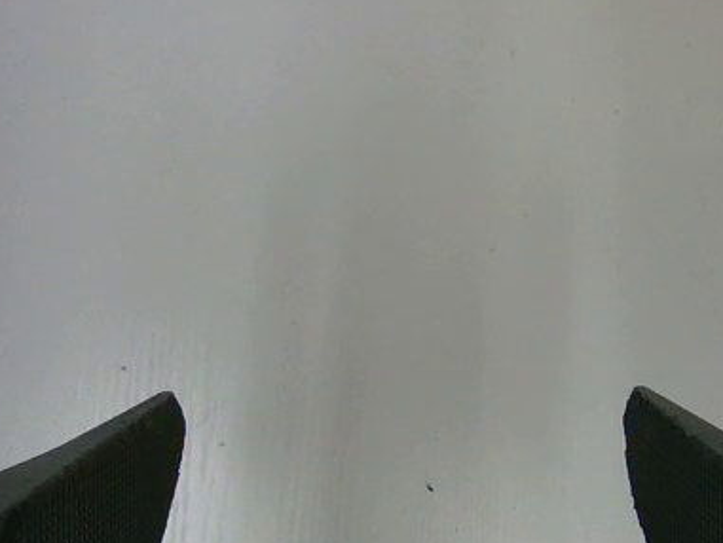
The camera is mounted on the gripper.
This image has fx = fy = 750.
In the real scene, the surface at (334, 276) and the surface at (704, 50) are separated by 26.2 cm, point to point.
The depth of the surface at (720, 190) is 42.1 cm.
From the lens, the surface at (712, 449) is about 10.4 cm away.
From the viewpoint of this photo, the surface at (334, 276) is 38.3 cm away.
